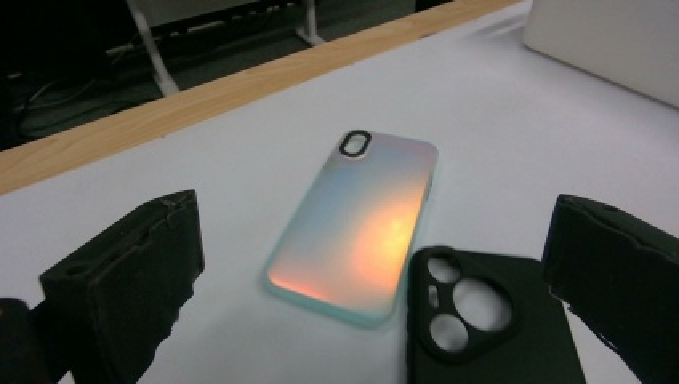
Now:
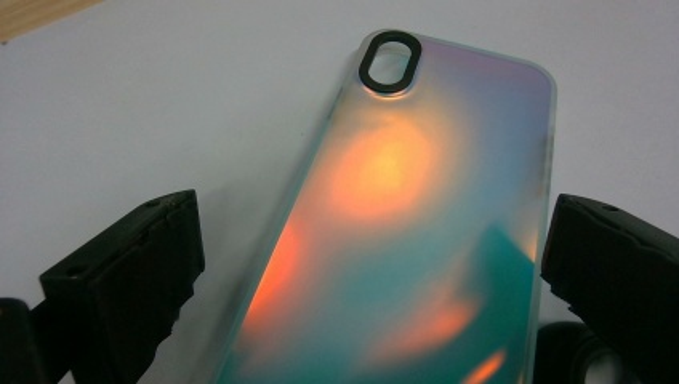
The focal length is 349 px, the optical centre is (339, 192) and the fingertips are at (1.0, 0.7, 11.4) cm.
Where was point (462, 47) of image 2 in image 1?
[392, 136]
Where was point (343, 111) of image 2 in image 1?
[330, 166]
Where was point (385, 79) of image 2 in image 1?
[352, 150]
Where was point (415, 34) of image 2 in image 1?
[369, 131]
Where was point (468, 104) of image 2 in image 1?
[392, 161]
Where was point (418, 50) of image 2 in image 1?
[369, 138]
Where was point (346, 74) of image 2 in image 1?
[333, 150]
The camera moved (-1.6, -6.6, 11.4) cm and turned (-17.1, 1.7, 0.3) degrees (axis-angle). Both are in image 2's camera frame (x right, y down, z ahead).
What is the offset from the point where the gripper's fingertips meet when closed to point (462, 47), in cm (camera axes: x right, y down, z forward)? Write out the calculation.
Same point in image 1: (392, 136)
Lens distortion: small
With the camera's turn undone = (392, 136) rotated by (17.1, -1.7, -0.3) degrees = (386, 20)
Shift in x = 386 - 462 = -76 px
Pixels from centre = 386 - 339 = 47 px
Depth = (focal length * move right - pixels from centre * move ahead) / shift = (349 * (-1.6) - 47 * 11.4) / (-76) = (-558.4 - 535.8) / (-76) = -1094.2 / (-76) = 14.4 cm
Right of the camera = (x - centre x) * depth / focal length = (462 - 339) * 14.4 / 349 = 5.1 cm
Down from the camera = (y - centre y) * depth / focal length = (47 - 192) * 14.4 / 349 = -6.0 cm
Offset = (right, down, depth) - fingertips = (5.1, -6.0, 14.4) - (1.0, 0.7, 11.4) = (4.1, -6.7, 3.0) cm
Between the fingers? no
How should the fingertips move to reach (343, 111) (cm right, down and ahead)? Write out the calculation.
Same point in image 1: (330, 166)
Lens distortion: small
With the camera's turn undone = (330, 166) rotated by (17.1, -1.7, -0.3) degrees = (318, 55)
Shift in y = 55 - 111 = -56 px
Pixels from centre = 55 - 192 = -137 px
Depth = (focal length * move down - pixels from centre * move ahead) / shift = (349 * (-6.6) - (-137) * 11.4) / (-56) = (-2303.4 - (-1561.8)) / (-56) = -741.6 / (-56) = 13.2 cm
Right of the camera = (x - centre x) * depth / focal length = (343 - 339) * 13.2 / 349 = 0.2 cm
Down from the camera = (y - centre y) * depth / focal length = (111 - 192) * 13.2 / 349 = -3.1 cm
Offset = (right, down, depth) - fingertips = (0.2, -3.1, 13.2) - (1.0, 0.7, 11.4) = (-0.8, -3.8, 1.8) cm
Between the fingers? no
